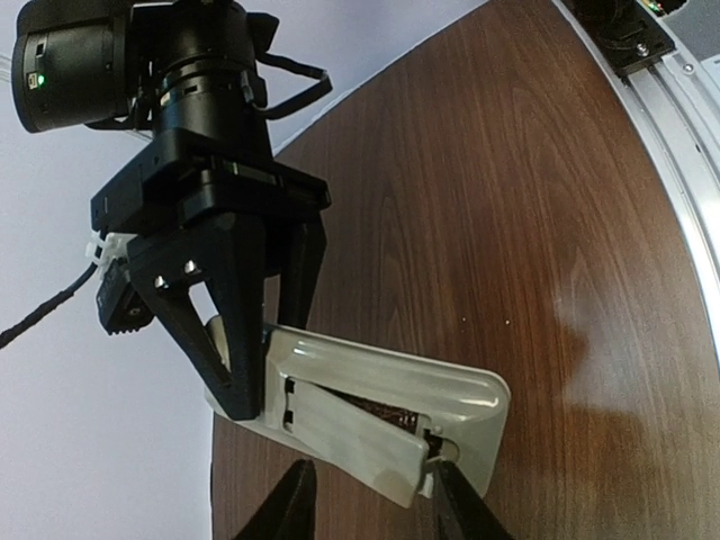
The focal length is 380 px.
Depth-wise, of pixel (470, 197) and the pale cover plate at (349, 433), the nearer is the pale cover plate at (349, 433).
Pixel (252, 376) appears at a camera distance of 13.3 cm.
The remote control at (450, 388) is at a depth of 11.3 cm.
Between pixel (685, 298) and pixel (378, 439), the object deeper in the scene is pixel (685, 298).
The distance from the camera to pixel (630, 466) is 19.2 cm.
Seen from the camera, pixel (332, 522) lies at a depth of 35.6 cm.
